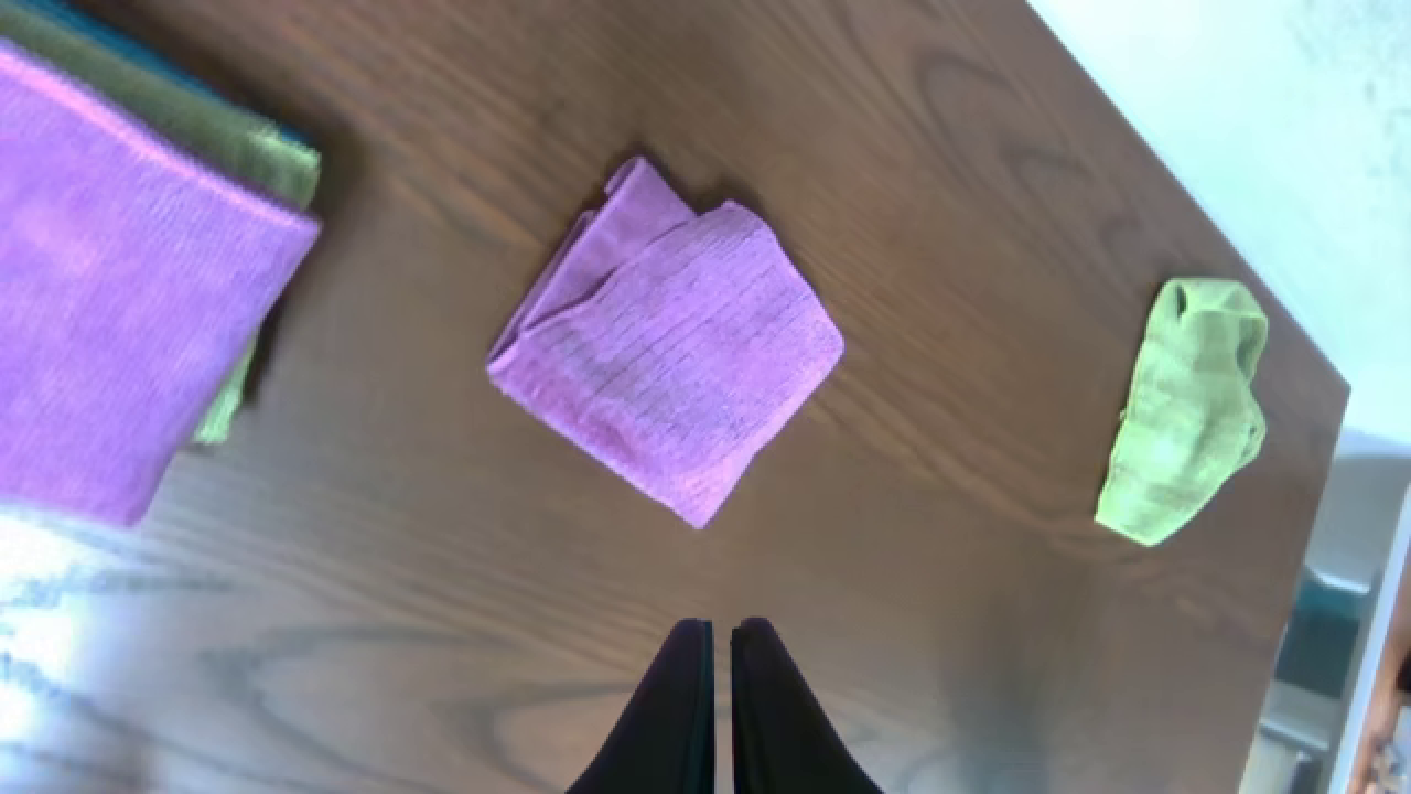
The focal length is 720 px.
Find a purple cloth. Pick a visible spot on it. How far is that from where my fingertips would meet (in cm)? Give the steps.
Where the fingertips would meet: pixel (701, 652), depth: about 9.5 cm
Purple cloth: pixel (669, 349), depth: about 36.4 cm
Forward = object depth - fingertip depth = 36.4 - 9.5 = 26.9 cm
Right of the fingertips: about -1.9 cm
Down from the fingertips: about -5.9 cm
Total distance = sqrt(forward^2 + right^2 + down^2) = sqrt(26.9^2 + (-1.9)^2 + (-5.9)^2) = 27.6 cm
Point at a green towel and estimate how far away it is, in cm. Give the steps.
Location: (1193, 420)
Edge pixels: (1160, 542), (1232, 282)
Span in the image = sqrt((1232 - 1160)^2 + (542 - 282)^2) = 270 px
Real span: about 24.0 cm
Distance from the camera = focal length * real span / span in the image = 720 * 24.0 / 270 = 64.0 cm
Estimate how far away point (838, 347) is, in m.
0.391
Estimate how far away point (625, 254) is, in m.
0.350
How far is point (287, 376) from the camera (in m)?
0.308
